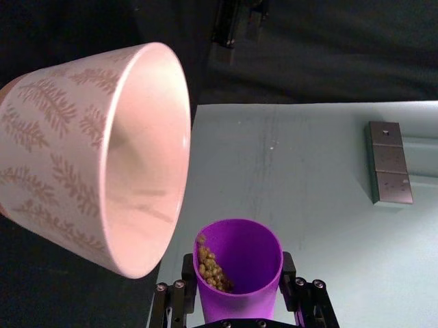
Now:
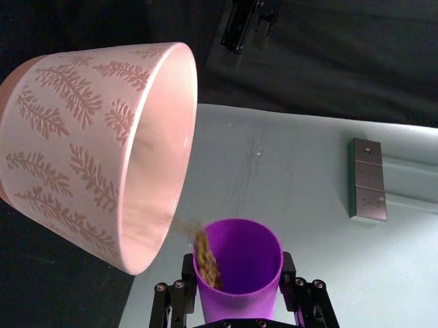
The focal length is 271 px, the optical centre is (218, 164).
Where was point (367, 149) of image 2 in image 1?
[385, 131]
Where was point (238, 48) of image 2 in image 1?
[229, 42]
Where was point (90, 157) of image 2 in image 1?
[70, 165]
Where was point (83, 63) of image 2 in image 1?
[60, 75]
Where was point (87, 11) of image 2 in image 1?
[70, 25]
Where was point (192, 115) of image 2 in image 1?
[185, 115]
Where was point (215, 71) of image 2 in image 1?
[218, 70]
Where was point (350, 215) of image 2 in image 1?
[373, 201]
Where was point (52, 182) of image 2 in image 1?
[40, 193]
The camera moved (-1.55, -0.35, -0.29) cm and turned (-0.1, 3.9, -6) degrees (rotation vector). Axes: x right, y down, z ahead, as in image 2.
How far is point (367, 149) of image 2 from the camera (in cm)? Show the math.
Same point in image 1: (385, 131)
Lens distortion: small
Corrected for the turn = (385, 131) rotated by (0.1, -3.9, 6) degrees = (363, 148)
Shift in x = 363 - 367 = -4 px, too small to triangulate
Depth by eye ≈ 84.5 cm
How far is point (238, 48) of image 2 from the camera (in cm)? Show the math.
Same point in image 1: (229, 42)
Lens distortion: small
Corrected for the turn = (229, 42) rotated by (0.1, -3.9, 6) degrees = (223, 43)
Shift in x = 223 - 238 = -15 px
Pixels from centre = 223 - 218 = 5 px
Depth = (focal length × move right - pixels from centre × move ahead) / shift = (271 × (-1.55) - 5 × (-0.29)) / (-15) = (-420.05 - (-1.45)) / (-15) = -418.6 / (-15) = 27.9 cm
